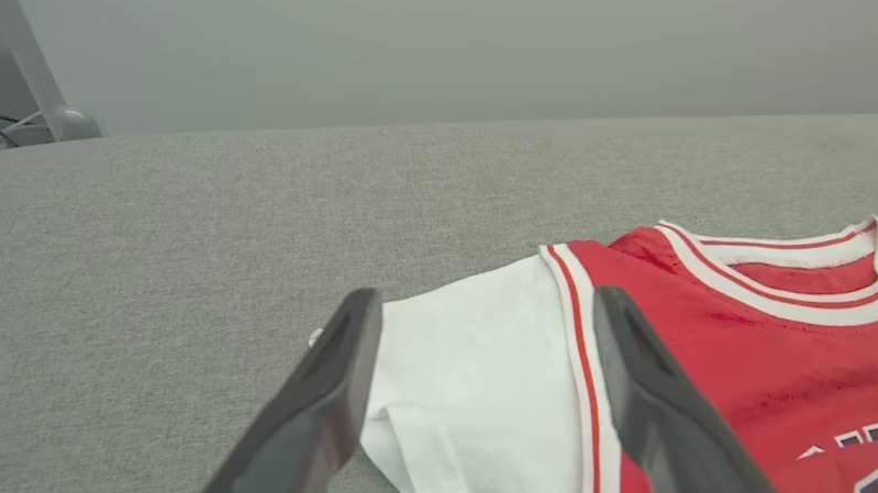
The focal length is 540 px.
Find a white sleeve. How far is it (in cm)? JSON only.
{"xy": [469, 440], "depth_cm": 20.7}
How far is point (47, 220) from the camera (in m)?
0.292
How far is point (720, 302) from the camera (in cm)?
26.8
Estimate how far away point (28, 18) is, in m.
0.500
